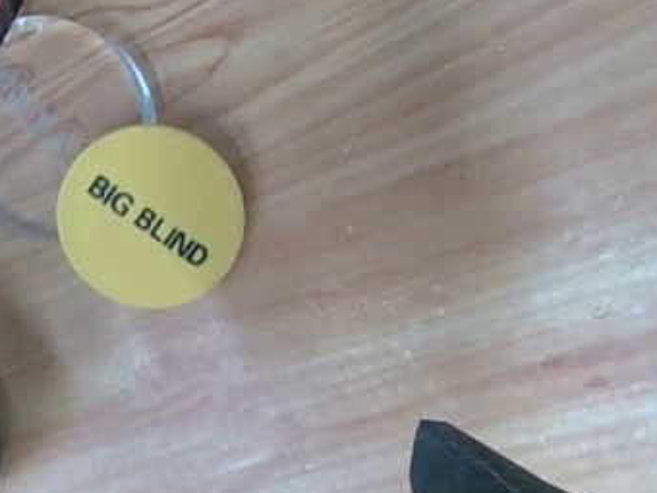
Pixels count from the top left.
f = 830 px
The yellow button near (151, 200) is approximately 4.8 cm in width.
